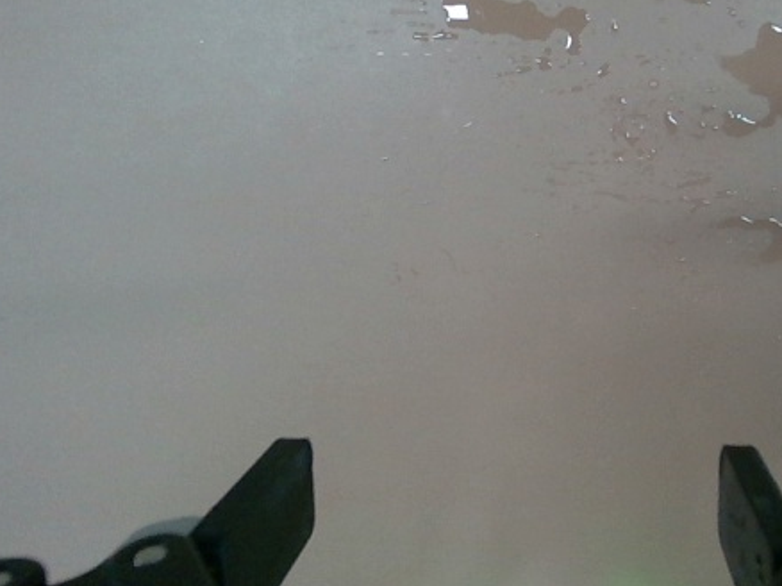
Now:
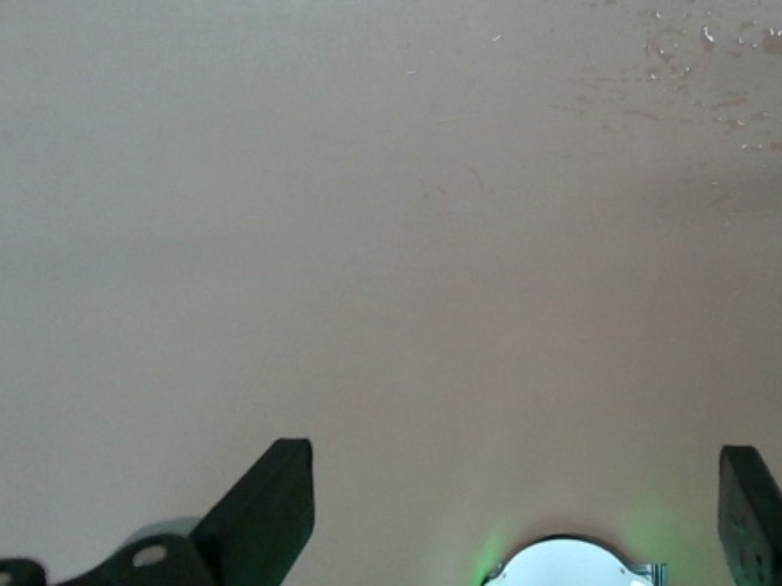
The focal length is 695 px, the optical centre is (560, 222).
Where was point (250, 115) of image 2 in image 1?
[224, 201]
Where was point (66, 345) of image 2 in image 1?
[24, 439]
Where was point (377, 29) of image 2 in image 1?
[351, 117]
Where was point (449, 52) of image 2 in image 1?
[421, 138]
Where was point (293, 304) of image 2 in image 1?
[264, 389]
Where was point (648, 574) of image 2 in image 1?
out of view
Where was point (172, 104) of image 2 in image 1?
[144, 192]
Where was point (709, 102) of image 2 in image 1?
[675, 182]
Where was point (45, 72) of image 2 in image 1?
[16, 162]
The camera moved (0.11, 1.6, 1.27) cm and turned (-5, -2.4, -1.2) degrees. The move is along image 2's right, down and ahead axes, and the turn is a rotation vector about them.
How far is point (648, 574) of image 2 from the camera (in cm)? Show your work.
Match in image 1: out of view, so can't triangulate
Depth by eye ≈ 73.9 cm
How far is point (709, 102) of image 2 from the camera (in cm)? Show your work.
Match in image 1: (675, 182)
Lens distortion: small
Without the rotation = (675, 182) rotated by (5, 2.4, 1.2) degrees = (708, 123)
Parallax in y = 123 - 102 = 21 px
Pixels from centre = 123 - 222 = -99 px
Depth = (focal length × move down - pixels from centre × move ahead) / parallax = (695 × 1.6 - (-99) × 1.27) / 21 = (1112 - (-125.73)) / 21 = 1237.73 / 21 = 58.9 cm
